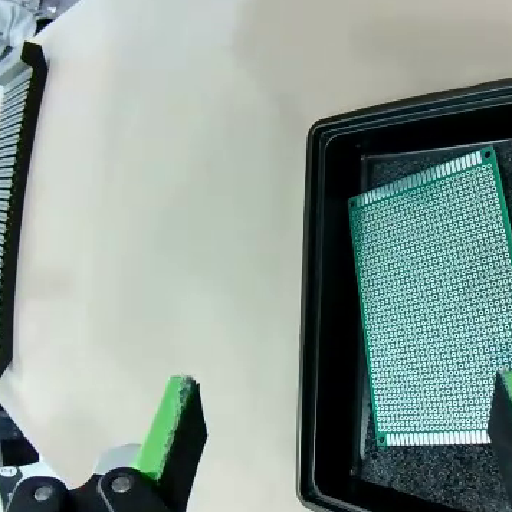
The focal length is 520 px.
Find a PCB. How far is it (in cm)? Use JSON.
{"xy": [442, 294], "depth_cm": 21.2}
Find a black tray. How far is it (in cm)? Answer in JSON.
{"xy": [328, 317], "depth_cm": 23.7}
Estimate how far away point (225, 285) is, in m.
0.326
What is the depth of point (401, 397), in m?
0.219
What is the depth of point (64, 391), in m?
0.498
